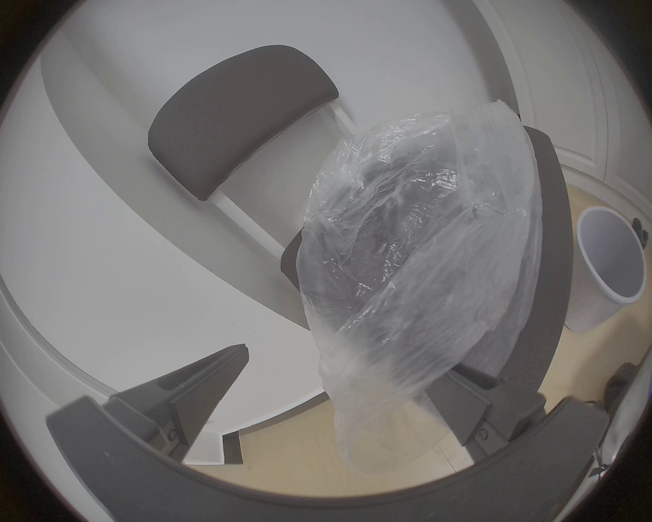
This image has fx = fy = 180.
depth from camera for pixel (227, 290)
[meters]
0.214 m

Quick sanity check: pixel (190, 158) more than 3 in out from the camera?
Yes

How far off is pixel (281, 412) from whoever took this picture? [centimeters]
47.7 cm

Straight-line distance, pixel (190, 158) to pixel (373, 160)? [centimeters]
28.8 cm

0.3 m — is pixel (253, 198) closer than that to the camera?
No

